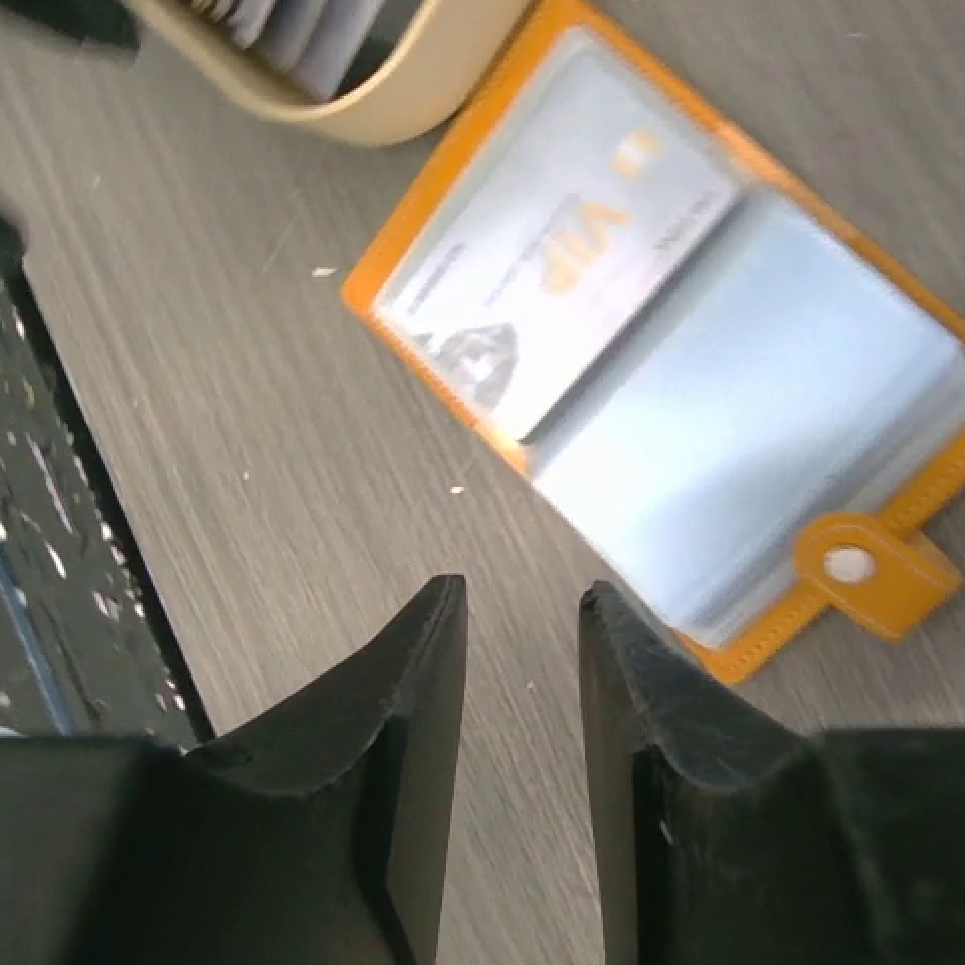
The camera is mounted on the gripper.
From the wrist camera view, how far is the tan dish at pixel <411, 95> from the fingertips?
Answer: Approximately 0.135 metres.
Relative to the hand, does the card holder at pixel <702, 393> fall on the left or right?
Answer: Right.
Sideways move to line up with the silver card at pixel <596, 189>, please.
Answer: Right by 0.019 metres.
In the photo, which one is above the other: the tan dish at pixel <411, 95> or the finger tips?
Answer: The tan dish at pixel <411, 95>.
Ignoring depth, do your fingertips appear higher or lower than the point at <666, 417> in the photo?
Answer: Lower.
